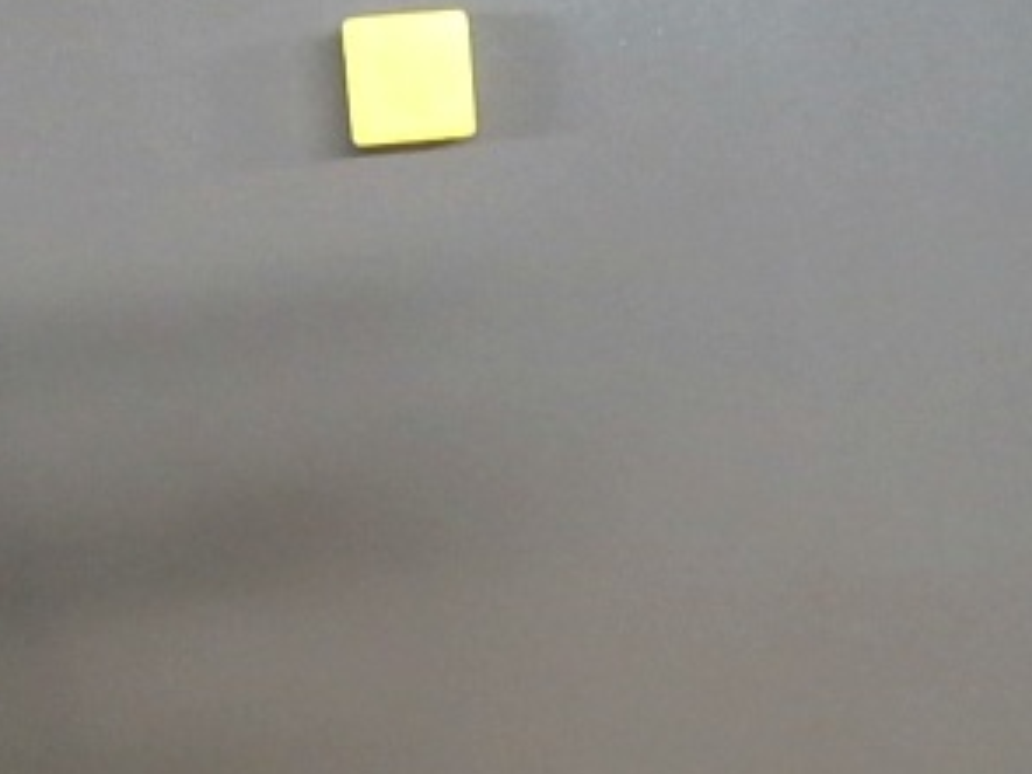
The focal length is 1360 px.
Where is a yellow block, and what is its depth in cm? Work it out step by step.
Position in the image: (411, 64)
Endpoints: (405, 16), (415, 141)
Size in the image = √((415 − 405)² + (141 − 16)²) = 125 px
True size ≈ 5.0 cm
Depth = focal length × true size / size in the image = 1360 × 5.0 / 125 = 54.4 cm
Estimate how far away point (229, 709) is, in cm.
64.5
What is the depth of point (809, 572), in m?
0.628
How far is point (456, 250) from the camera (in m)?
0.598
